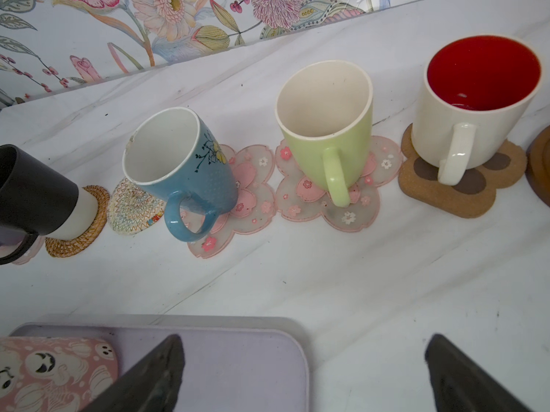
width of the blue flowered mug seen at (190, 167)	7.5 centimetres.
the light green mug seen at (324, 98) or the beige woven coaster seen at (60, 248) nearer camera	The light green mug.
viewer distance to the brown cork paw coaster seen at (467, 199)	24.0 centimetres.
